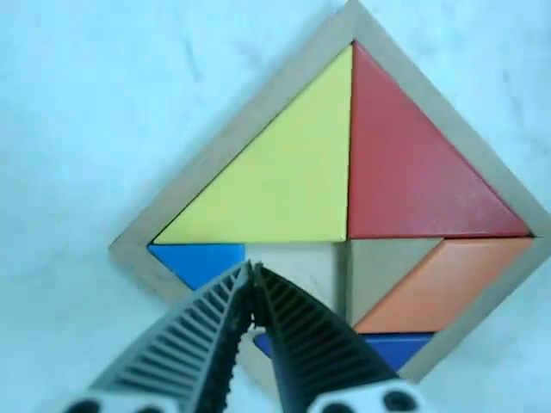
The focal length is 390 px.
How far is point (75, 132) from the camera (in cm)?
14.4
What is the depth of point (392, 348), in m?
0.151
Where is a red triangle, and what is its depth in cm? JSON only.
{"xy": [414, 187], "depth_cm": 14.2}
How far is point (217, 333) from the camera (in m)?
0.095
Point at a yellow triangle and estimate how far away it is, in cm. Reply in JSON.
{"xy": [281, 193], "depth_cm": 14.1}
